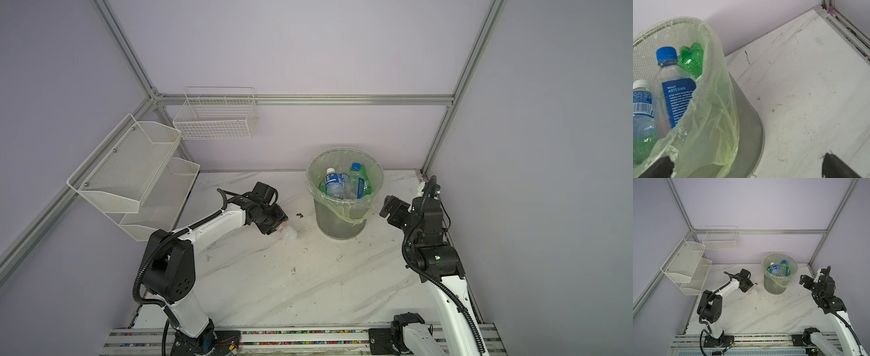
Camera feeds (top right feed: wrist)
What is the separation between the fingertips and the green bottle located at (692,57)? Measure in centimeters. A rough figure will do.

25

